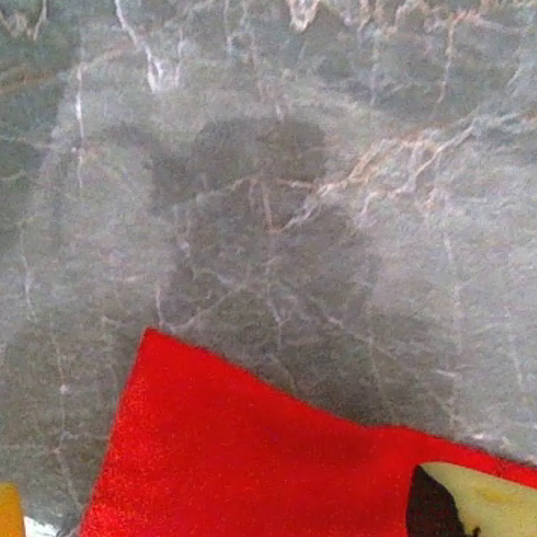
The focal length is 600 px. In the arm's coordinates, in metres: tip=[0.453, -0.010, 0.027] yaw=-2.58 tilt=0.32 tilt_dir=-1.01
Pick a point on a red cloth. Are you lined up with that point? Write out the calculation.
Red cloth: pixel (245, 515)
Going straight down, the gripper lands at: (213, 461)
Error right in the image ≈ 0.005 m
Error up in the image ≈ -0.010 m
Image right, in the arm's axes = (cos(yaw), sin(yaw)) = (cos(-2.58), sin(-2.58)) = (-0.846, -0.533)
Image up, in the arm's axes = (-sin(yaw), cos(yaw)) = (0.533, -0.846)
Move = error right · image right + error up · image up = 0.005 · (-0.846, -0.533) + (-0.010) · (0.533, -0.846) = (-0.010, 0.006) m
Target = tip + move = (0.453, -0.010) + (-0.010, 0.006) = (0.443, -0.004) m
Distance to move = √((-0.010)² + 0.006²) = 0.012 m
Lined up (within 0.02 m)? 0.012 < 0.02, so yes
